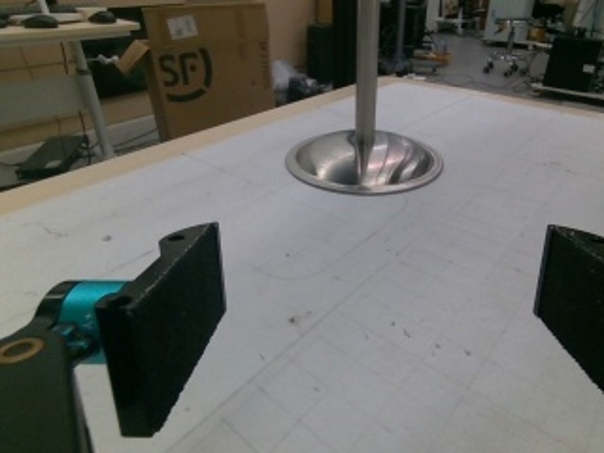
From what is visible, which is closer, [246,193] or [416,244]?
[416,244]

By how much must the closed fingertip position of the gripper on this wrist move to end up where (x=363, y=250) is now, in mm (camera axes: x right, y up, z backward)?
(21, -8, -159)

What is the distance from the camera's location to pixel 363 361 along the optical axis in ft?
0.64

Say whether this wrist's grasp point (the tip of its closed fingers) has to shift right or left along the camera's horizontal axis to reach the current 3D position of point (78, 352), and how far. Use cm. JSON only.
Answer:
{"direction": "left", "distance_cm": 5.9}

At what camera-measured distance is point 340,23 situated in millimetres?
1812

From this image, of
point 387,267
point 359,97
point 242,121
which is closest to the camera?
point 387,267

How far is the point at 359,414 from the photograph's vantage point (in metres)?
0.17

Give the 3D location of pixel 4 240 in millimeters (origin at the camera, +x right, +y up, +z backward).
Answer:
(-204, -10, -301)

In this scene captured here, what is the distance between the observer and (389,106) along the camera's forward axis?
54.9 cm

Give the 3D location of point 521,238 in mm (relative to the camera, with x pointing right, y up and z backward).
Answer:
(154, -9, -273)

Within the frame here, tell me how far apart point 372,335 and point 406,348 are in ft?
0.06

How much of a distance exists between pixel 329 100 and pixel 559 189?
340mm

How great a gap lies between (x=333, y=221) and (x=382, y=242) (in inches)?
1.69

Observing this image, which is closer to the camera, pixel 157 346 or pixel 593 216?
pixel 157 346

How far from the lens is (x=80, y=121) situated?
7.441 feet

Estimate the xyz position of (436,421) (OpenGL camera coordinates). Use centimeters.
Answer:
(5.6, -8.2, -16.6)

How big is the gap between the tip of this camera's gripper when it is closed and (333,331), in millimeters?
111

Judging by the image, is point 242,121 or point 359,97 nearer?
point 359,97

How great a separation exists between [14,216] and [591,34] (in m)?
2.84

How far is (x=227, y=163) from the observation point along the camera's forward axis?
1.322ft

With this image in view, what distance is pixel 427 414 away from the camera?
0.554 ft

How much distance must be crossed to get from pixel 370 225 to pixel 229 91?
1577 mm

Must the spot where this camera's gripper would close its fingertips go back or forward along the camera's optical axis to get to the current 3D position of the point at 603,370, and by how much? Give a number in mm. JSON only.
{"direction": "back", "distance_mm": 41}

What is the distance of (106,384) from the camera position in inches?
7.61

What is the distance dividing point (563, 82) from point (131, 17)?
2152mm

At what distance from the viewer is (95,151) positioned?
6.452 feet

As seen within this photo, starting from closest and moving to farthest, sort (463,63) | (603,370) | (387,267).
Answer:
(603,370) → (387,267) → (463,63)
